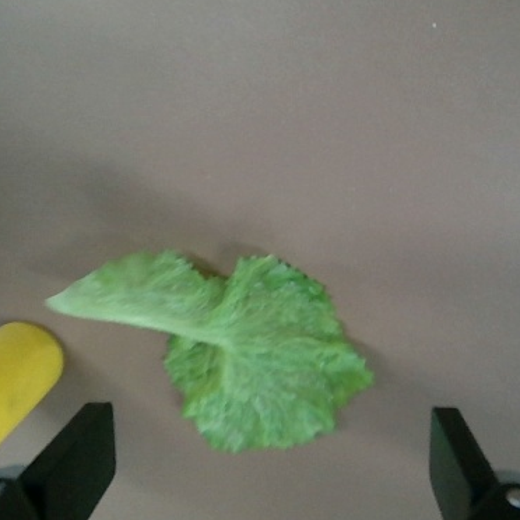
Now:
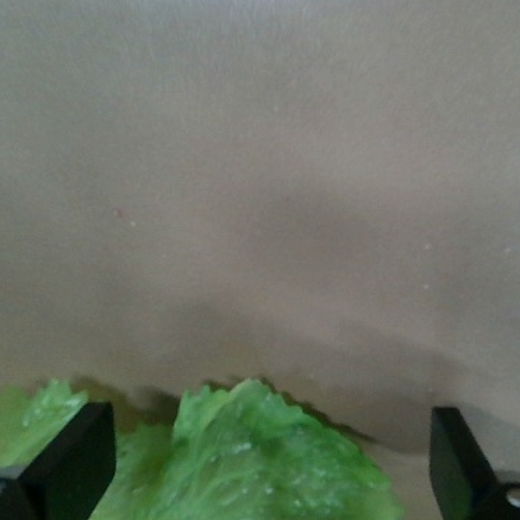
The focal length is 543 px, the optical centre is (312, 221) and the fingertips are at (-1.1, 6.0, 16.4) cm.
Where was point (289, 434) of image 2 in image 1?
[286, 284]
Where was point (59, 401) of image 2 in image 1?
[170, 261]
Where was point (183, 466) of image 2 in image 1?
[236, 294]
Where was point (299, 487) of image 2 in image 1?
[288, 311]
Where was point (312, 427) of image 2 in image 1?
[298, 280]
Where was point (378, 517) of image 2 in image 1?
[325, 328]
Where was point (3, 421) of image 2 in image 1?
[142, 267]
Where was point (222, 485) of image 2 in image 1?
[252, 308]
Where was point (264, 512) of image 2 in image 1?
[271, 322]
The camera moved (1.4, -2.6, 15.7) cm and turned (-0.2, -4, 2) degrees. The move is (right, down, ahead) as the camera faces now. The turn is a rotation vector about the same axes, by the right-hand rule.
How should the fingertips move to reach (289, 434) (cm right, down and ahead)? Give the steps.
Match in image 1: (286, 284)
Lens distortion: small
With the camera's turn undone = (286, 284) rotated by (0.2, 4, -2) degrees = (326, 282)
Disparity in y = 282 − 434 = -152 px
Pixels from centre = 282 − 221 = 61 px
Depth = (focal length × move down − pixels from centre × move ahead) ÷ disparity = (543 × (-2.6) − 61 × 15.7) ÷ (-152) = (-1411.8 − 957.7) ÷ (-152) = -2369.5 ÷ (-152) = 15.6 cm
Right of the camera = (x − centre x) × depth ÷ focal length = (289 − 312) × 15.6 ÷ 543 = -0.7 cm
Down from the camera = (y − centre y) × depth ÷ focal length = (434 − 221) × 15.6 ÷ 543 = 6.1 cm
From the fingertips = (right, down, depth) − fingertips = (-0.7, 6.1, 15.6) − (-1.1, 6.0, 16.4) = (0.4, 0.1, -0.8) cm
If I closed now, would that point be between the fingertips? yes
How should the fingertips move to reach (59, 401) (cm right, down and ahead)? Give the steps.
Match in image 1: (170, 261)
Lens distortion: small
With the camera's turn undone = (170, 261) rotated by (0.2, 4, -2) degrees = (211, 263)
Disparity in x = 211 − 59 = 152 px
Pixels from centre = 211 − 312 = -101 px
Depth = (focal length × move right − pixels from centre × move ahead) ÷ disparity = (543 × 1.4 − (-101) × 15.7) ÷ 152 = (760.2 − (-1585.7)) ÷ 152 = 2345.9 ÷ 152 = 15.4 cm
Right of the camera = (x − centre x) × depth ÷ focal length = (59 − 312) × 15.4 ÷ 543 = -7.2 cm
Down from the camera = (y − centre y) × depth ÷ focal length = (401 − 221) × 15.4 ÷ 543 = 5.1 cm
From the fingertips = (right, down, depth) − fingertips = (-7.2, 5.1, 15.4) − (-1.1, 6.0, 16.4) = (-6.1, -0.9, -1.0) cm
If I closed now, would that point be between the fingertips? no
